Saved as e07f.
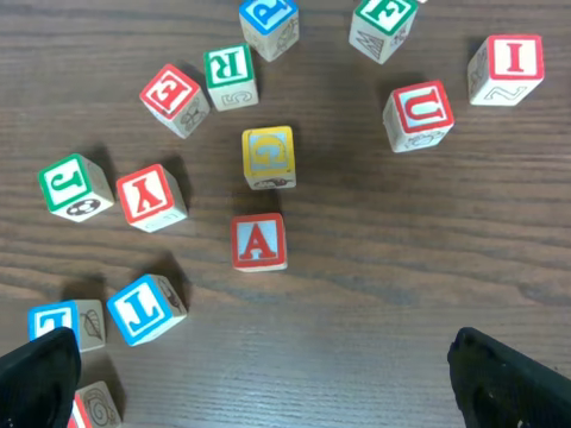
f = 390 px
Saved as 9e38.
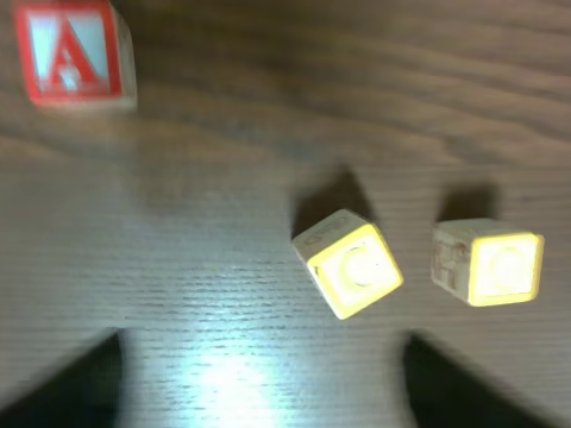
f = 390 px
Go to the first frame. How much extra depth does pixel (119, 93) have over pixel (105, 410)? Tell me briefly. Roughly 57 millimeters.
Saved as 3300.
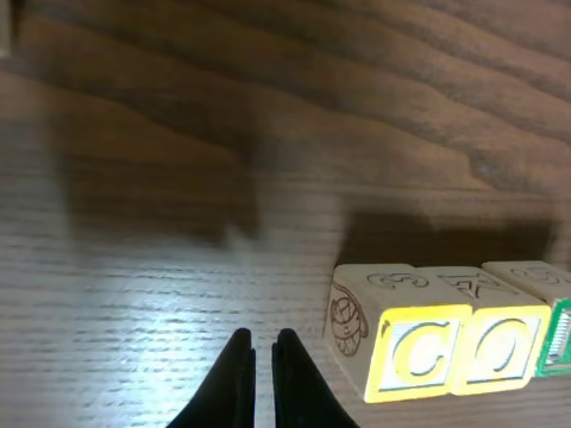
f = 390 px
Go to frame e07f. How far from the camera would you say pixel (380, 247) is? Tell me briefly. Approximately 245 millimeters.
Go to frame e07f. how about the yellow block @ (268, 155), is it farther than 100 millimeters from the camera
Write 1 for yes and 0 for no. 1
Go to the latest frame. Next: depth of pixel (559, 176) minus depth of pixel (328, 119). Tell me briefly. Pixel (559, 176) sits 34 millimeters further back.
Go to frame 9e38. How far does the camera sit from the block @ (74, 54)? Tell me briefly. Depth: 118 millimeters.
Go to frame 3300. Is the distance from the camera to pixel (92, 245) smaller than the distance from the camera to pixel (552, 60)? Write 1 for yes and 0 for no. 1
